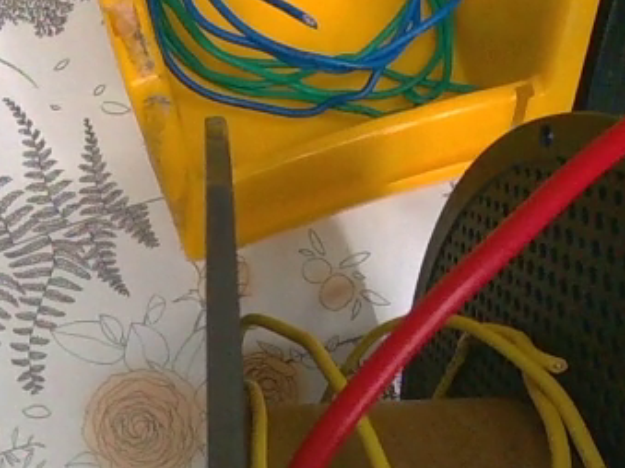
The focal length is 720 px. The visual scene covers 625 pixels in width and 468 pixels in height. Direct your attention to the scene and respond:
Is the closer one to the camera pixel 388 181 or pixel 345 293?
pixel 388 181

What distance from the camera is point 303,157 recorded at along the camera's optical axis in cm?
20.7

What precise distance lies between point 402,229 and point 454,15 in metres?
0.07

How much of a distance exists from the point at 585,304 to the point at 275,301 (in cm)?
12.4

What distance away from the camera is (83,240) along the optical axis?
9.37 inches

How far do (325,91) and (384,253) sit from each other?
0.190ft

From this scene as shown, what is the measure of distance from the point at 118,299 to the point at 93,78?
0.08m

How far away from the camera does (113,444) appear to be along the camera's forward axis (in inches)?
9.14

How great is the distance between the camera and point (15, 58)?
24.1cm

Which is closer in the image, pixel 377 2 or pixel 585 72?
pixel 585 72

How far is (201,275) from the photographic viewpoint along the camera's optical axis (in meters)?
0.24

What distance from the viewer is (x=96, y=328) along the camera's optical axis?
9.27 inches

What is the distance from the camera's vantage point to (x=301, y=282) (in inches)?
9.73

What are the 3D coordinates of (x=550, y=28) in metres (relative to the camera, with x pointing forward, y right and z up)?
(0.204, 0.062, 0.054)

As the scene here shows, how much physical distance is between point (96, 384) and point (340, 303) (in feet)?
0.29

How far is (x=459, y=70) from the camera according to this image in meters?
0.25

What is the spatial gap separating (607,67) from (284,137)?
0.10 metres

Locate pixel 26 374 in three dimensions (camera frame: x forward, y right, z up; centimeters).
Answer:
(23.0, -9.7, -4.7)

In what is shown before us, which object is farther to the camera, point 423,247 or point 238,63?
point 423,247

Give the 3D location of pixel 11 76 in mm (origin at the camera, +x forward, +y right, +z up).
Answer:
(241, -103, 54)

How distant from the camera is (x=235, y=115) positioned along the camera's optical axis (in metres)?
0.24
